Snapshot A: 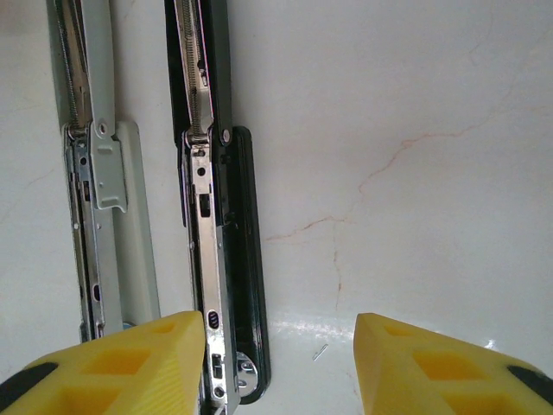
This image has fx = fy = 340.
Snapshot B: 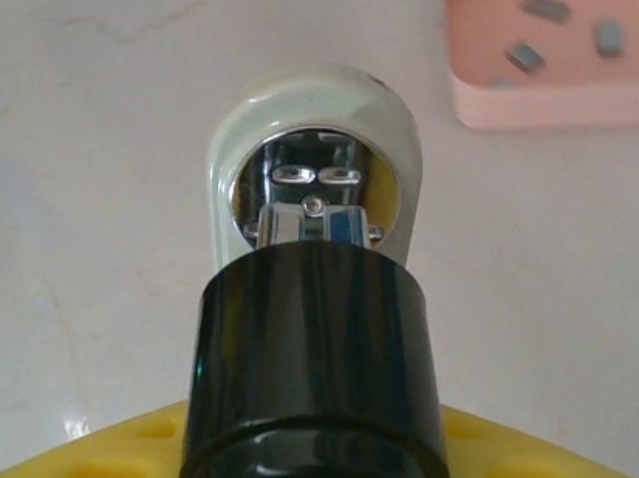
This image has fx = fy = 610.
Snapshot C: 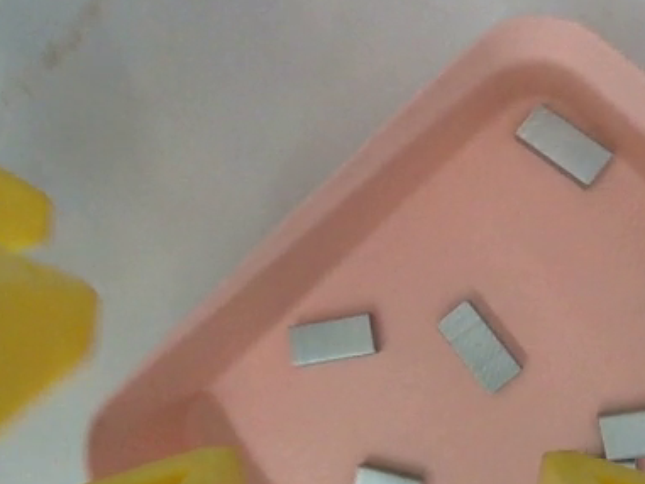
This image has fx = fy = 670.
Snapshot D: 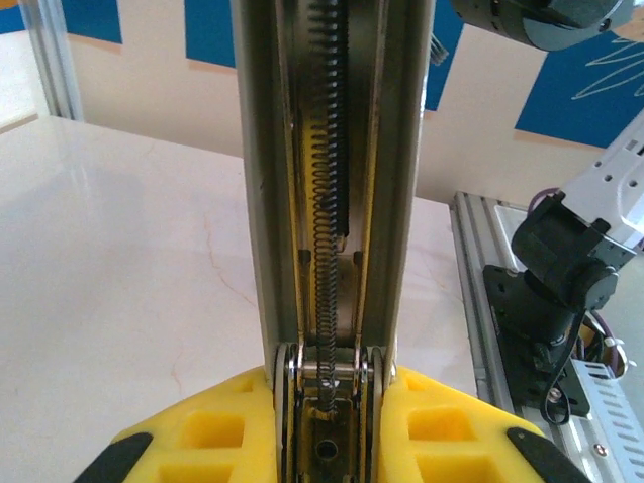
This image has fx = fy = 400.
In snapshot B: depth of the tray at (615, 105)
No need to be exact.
13 inches
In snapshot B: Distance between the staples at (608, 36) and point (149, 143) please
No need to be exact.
12 inches
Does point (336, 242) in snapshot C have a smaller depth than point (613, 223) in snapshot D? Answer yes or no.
yes
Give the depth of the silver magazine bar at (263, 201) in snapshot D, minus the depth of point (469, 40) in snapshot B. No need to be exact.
-13 inches
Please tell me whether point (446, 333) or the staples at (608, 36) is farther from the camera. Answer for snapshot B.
the staples at (608, 36)
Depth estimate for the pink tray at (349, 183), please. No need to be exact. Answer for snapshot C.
7 inches
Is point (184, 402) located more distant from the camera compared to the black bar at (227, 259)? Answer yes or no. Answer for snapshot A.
no
